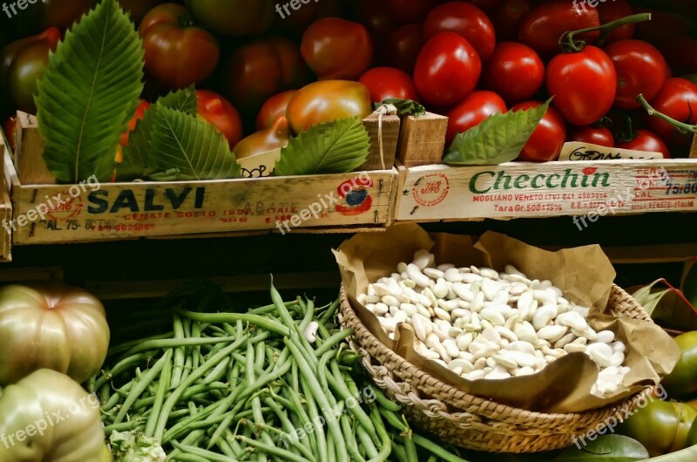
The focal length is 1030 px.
- How long is the pile of white beans at (491, 321) in reality? Roughly is fine.
- 22 centimeters
- What is the true length of the paper tag at (601, 152), not its size in pixels? Roughly is fine.
- 9 centimeters
- Depth estimate for the wicker basket, please. Roughly is fine.
- 77 centimeters
- Checking: how far is the pile of white beans at (491, 321) from the brown paper liner at (540, 266)? Roughly is fine.
- 11 centimeters
- Depth estimate for the pile of white beans at (491, 321), please. Roughly is fine.
- 85 centimeters
